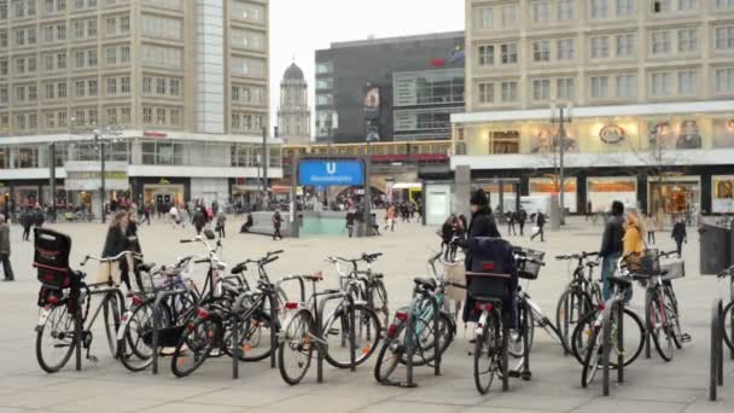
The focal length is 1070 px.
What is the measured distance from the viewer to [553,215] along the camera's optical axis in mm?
57188

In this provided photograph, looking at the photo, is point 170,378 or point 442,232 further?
point 442,232

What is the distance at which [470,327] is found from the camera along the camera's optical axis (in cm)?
1522

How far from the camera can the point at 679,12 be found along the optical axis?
77750mm

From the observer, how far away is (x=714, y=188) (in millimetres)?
77688

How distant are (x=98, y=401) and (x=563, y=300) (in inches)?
234

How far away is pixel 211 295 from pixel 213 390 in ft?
6.16

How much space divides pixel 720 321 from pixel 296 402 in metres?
4.09

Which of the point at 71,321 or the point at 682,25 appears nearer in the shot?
the point at 71,321

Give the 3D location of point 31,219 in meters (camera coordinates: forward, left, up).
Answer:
(46.66, 14.58, -0.55)

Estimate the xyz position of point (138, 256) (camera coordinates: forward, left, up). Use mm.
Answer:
(15516, 3311, -725)

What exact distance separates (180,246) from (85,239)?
9.64 metres

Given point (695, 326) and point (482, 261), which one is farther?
point (695, 326)

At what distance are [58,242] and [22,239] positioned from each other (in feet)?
126

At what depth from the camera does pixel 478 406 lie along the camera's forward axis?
9.83 metres

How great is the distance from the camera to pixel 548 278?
24422 mm

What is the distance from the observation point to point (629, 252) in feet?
47.9

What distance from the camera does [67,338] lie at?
12.2 m

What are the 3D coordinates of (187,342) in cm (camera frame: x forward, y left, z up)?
(1174, 196, -149)

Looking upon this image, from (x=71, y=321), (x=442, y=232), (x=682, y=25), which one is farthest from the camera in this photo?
(x=682, y=25)

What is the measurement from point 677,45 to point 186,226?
125 ft

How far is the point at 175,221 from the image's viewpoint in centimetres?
6419

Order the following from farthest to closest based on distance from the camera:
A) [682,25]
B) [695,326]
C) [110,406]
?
[682,25]
[695,326]
[110,406]
